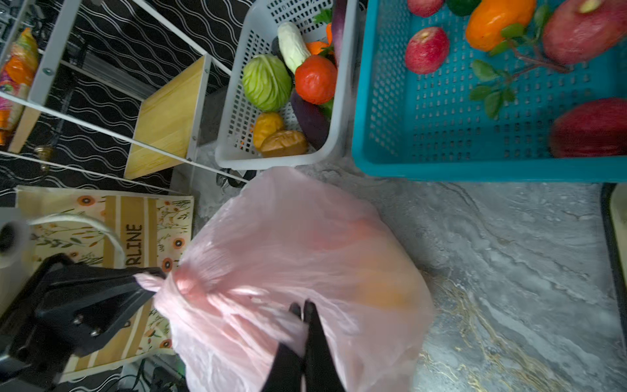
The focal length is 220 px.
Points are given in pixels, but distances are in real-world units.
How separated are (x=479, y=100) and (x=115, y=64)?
921mm

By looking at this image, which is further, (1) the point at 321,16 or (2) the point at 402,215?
(1) the point at 321,16

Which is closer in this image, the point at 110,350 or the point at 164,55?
the point at 110,350

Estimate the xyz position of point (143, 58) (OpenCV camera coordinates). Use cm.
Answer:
(-46.5, -36.3, 64.2)

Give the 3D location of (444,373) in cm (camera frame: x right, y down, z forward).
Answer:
(16.3, 19.6, 24.9)

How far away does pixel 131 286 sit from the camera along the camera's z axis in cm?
19.7

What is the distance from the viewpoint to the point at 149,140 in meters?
0.480

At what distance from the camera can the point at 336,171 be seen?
0.386 m

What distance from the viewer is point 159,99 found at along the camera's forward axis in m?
0.501

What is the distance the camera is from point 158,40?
1.914 ft

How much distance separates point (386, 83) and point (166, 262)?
581 millimetres

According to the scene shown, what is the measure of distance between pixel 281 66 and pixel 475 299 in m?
0.449

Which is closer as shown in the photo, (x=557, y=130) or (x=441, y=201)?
(x=557, y=130)

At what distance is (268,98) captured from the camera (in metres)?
0.418

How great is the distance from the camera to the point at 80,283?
0.189 meters

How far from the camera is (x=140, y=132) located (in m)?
0.525

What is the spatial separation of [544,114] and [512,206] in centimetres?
10.3

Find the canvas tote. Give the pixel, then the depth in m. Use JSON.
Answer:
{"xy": [136, 234], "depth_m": 0.496}
